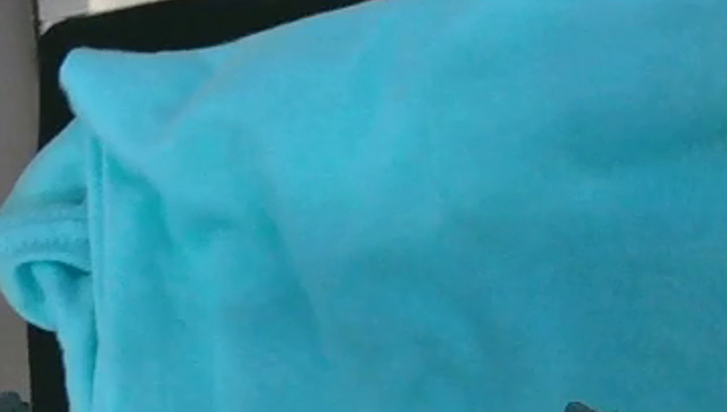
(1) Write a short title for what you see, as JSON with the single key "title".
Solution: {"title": "Folded Turquoise Fabric on a Dark Surface"}
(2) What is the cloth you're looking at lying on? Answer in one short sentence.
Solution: The cloth is lying on a black surface.
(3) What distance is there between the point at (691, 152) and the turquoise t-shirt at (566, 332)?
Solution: 4.6 centimeters.
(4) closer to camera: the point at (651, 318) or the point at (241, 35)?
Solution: The point at (651, 318).
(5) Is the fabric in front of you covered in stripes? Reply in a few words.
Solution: No, it's plain.
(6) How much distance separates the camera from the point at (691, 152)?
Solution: 18.7 centimeters.
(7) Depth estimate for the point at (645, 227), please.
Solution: 18.9 centimeters.
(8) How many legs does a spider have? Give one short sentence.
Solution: A spider has eight legs.
